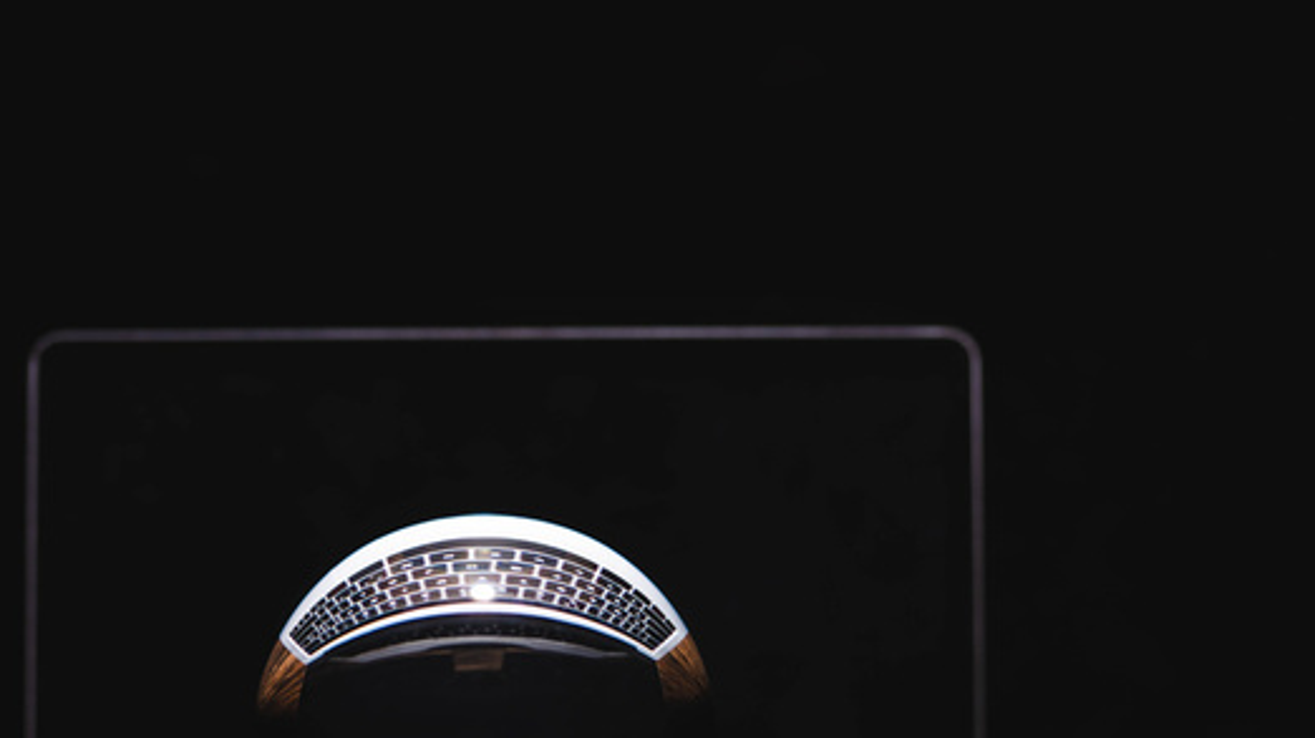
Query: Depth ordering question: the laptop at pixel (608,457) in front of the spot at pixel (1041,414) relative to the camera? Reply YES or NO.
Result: YES.
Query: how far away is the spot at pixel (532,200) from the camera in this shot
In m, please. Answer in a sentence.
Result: The spot at pixel (532,200) appears at a camera distance of 1.186 metres.
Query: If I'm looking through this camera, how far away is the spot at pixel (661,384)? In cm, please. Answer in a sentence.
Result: In this image, the depth of the spot at pixel (661,384) is roughly 95.9 centimetres.
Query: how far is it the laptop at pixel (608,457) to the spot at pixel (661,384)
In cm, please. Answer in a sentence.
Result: The segment joining the laptop at pixel (608,457) and the spot at pixel (661,384) has a length of 2.9 centimetres.
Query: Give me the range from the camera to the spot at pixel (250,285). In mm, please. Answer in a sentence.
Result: From the lens, the spot at pixel (250,285) is about 1197 millimetres away.
